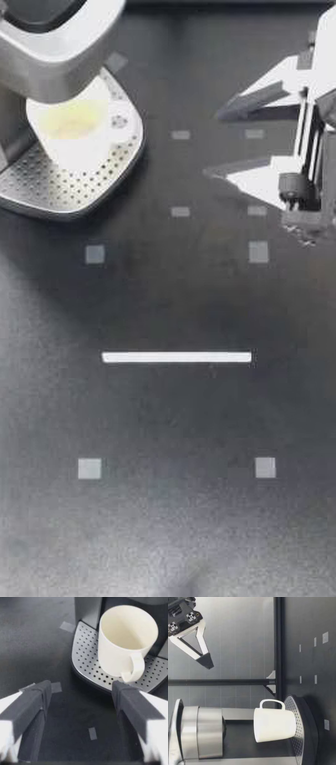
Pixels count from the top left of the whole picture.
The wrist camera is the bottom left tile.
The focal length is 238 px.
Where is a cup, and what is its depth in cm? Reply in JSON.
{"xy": [127, 640], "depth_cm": 39.0}
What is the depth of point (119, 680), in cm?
38.1
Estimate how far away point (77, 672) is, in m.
0.384
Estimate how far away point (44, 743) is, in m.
0.361
